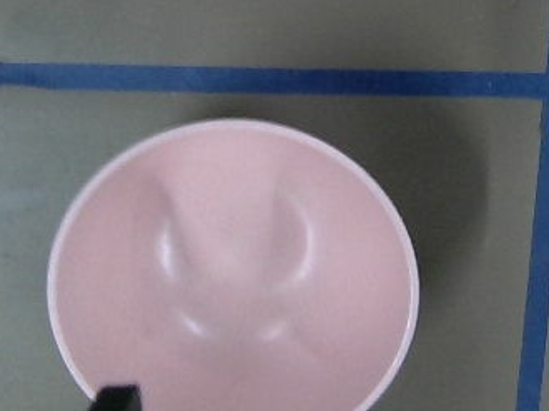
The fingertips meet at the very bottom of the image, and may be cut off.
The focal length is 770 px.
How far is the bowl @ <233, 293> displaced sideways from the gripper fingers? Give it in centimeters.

4.6 centimeters to the left, approximately.

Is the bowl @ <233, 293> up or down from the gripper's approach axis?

You'd move down.

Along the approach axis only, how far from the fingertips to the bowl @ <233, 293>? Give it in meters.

About 0.143 meters, forward only.

